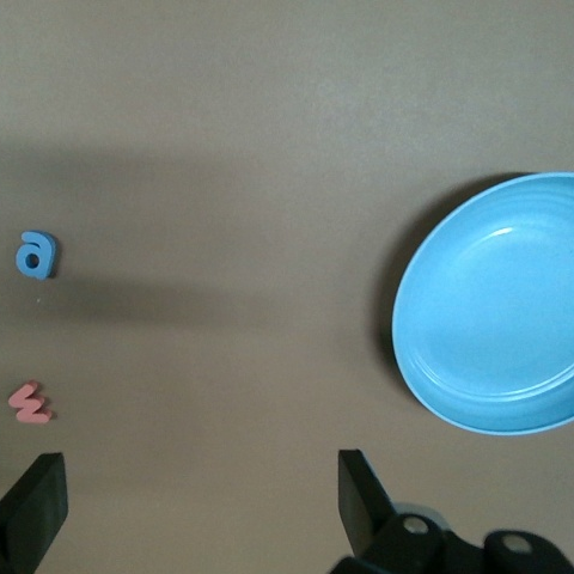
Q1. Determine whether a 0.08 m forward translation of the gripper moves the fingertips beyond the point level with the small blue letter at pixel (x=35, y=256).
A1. No

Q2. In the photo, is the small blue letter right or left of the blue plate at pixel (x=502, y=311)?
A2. Left

